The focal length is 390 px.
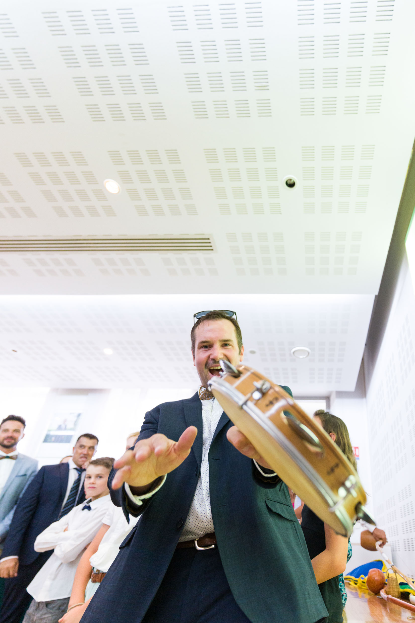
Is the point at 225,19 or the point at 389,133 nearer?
the point at 225,19

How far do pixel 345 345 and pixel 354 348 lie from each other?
205 millimetres

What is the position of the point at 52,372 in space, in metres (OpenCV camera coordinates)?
(-3.40, 1.34, 8.52)

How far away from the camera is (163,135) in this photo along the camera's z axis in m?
3.35

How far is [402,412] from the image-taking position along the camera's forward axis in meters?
4.54

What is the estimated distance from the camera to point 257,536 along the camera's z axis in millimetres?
1020

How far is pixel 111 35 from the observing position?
9.00ft

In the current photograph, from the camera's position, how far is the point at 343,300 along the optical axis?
5273 millimetres

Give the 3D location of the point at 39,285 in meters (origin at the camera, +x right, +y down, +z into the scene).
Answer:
(-2.40, -0.37, 5.55)

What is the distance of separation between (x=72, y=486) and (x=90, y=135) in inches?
138

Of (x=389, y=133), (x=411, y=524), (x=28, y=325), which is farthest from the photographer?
(x=28, y=325)

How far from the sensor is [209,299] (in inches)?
221

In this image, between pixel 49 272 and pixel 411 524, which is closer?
pixel 411 524

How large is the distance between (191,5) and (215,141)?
976 mm

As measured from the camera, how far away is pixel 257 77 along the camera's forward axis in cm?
288

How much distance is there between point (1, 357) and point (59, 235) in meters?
4.58

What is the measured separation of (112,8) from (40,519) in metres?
4.39

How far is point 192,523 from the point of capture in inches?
43.9

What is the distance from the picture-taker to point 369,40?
264 cm

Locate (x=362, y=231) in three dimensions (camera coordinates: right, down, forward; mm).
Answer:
(1631, -838, 4074)

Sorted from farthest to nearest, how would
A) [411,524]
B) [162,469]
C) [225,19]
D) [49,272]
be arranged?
[49,272] > [411,524] > [225,19] > [162,469]

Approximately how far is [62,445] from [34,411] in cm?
125

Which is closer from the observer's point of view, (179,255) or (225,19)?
(225,19)
